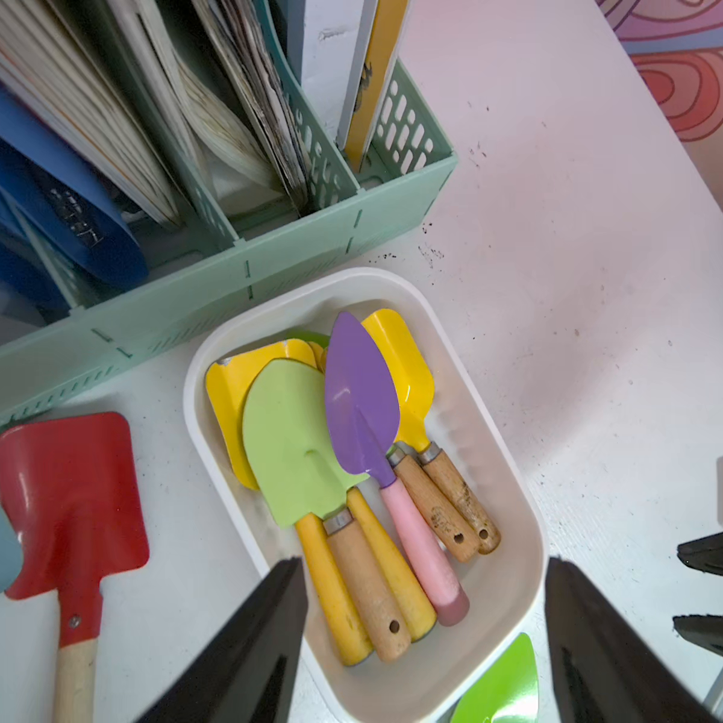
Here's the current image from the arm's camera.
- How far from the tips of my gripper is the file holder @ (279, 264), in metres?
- 0.225 metres
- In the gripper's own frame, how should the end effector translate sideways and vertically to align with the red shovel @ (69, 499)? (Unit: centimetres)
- 20.6 centimetres to the left, then 8.9 centimetres down
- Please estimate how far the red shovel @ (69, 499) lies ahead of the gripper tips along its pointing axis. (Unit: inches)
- 4.5 inches
